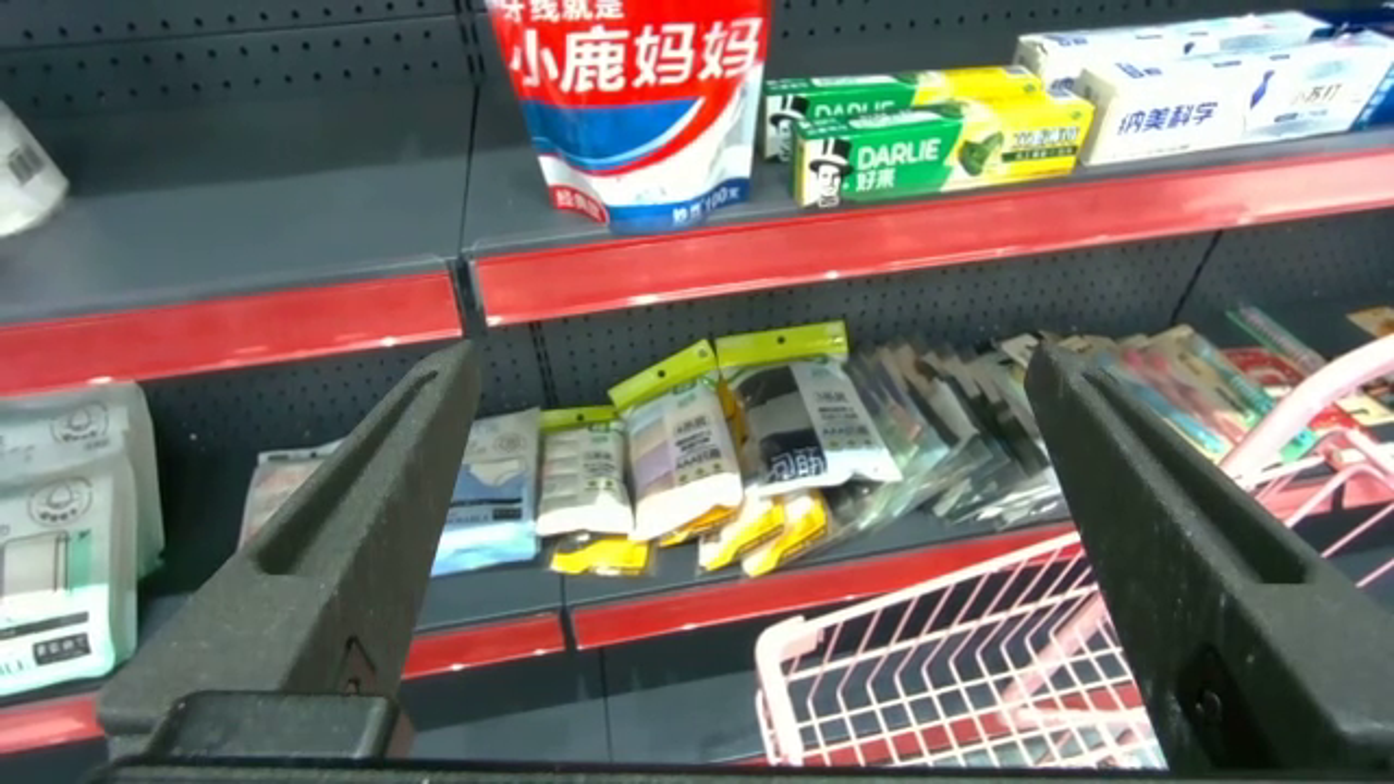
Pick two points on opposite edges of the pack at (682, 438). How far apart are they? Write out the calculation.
True span: about 11.8 cm
Opposite edges: (627, 450), (725, 429)
Span in the image = sqrt((725 - 627)^2 + (450 - 429)^2) = 100 px
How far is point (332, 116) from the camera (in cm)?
59.3
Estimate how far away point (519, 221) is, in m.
0.449
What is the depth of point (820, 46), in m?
0.700
